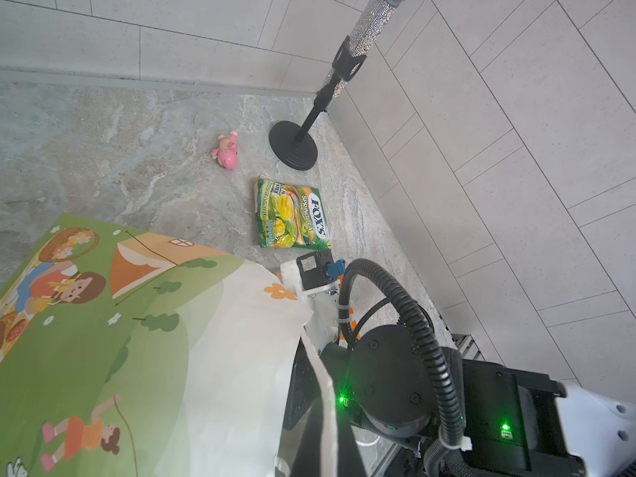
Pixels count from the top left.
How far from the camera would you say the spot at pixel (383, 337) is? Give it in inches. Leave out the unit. 7.5
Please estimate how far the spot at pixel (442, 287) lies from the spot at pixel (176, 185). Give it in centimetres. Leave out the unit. 65.7
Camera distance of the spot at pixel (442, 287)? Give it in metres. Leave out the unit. 0.721
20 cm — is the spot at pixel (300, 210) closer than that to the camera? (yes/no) no
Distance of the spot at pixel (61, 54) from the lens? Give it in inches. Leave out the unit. 17.0
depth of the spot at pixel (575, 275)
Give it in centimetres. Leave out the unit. 51.8
